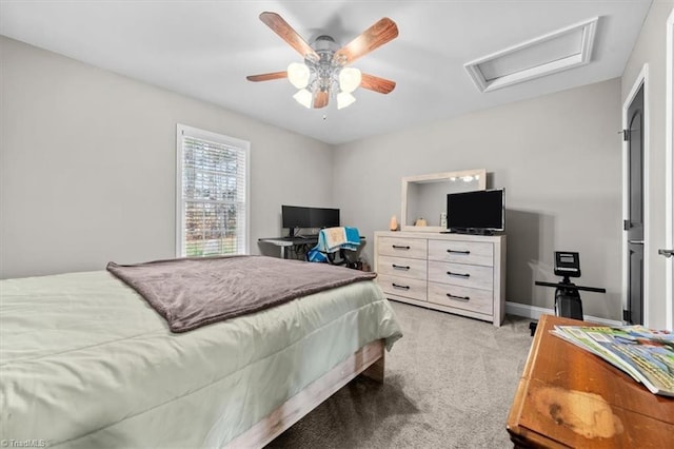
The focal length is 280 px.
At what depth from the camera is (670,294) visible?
4.86ft

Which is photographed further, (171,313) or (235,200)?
(235,200)

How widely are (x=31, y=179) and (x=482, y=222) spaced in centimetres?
429

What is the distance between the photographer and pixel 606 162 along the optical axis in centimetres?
275

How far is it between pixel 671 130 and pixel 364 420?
7.38 feet

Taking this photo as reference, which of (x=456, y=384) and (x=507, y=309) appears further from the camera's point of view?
(x=507, y=309)

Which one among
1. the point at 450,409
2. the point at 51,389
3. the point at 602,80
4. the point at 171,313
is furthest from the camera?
the point at 602,80

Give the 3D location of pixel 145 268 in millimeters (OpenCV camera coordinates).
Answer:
(-1357, 310, 1962)

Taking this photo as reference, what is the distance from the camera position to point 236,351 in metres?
0.98

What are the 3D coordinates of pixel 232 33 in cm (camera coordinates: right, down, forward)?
(-80, -146, 211)

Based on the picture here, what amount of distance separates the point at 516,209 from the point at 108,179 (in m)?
4.38

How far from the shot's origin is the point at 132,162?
9.22 ft

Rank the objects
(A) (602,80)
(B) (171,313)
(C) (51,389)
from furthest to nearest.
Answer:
(A) (602,80) > (B) (171,313) > (C) (51,389)

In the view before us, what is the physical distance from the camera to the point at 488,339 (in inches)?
99.6

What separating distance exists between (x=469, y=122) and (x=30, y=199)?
15.0 feet

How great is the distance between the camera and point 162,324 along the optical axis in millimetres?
998

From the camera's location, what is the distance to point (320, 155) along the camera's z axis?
193 inches

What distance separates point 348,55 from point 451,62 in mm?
1072

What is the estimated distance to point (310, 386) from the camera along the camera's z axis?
4.24 feet

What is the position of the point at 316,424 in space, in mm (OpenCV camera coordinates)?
(-109, 1055, 1460)

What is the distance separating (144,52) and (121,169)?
3.66 feet

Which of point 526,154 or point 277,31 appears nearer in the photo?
point 277,31

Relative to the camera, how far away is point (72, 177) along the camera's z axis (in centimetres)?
247
